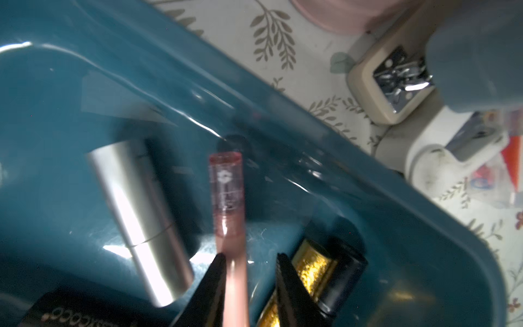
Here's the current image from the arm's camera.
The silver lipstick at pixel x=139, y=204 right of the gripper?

no

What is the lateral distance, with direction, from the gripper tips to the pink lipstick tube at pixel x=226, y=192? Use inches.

0.6 in left

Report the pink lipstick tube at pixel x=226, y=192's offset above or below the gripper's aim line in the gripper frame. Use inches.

1.4 in up

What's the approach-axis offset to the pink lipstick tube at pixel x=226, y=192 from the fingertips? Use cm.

0.9 cm

